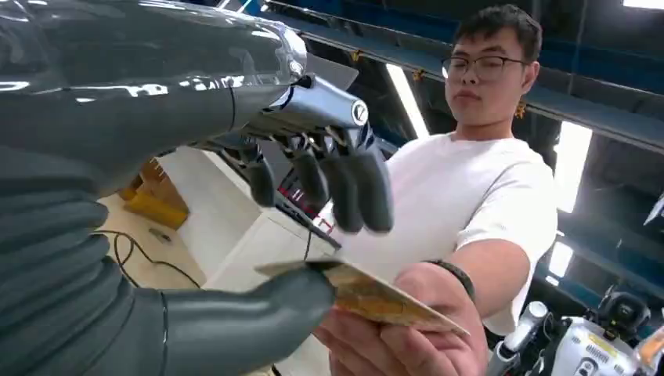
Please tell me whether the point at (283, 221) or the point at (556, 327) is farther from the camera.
The point at (556, 327).
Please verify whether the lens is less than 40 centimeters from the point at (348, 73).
No.
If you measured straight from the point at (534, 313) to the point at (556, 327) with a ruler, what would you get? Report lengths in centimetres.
10.2 centimeters.
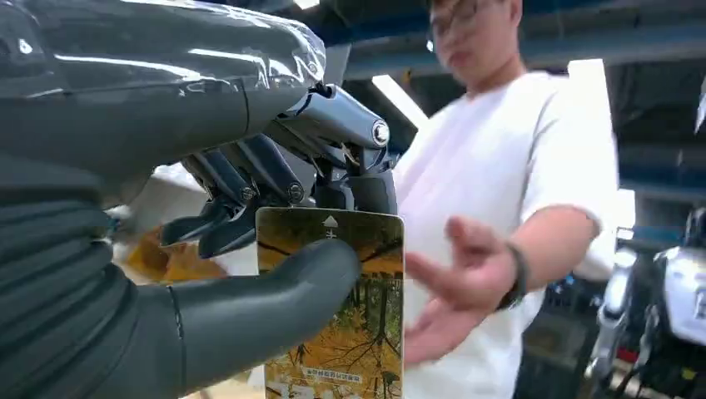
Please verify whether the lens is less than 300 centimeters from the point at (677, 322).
Yes.
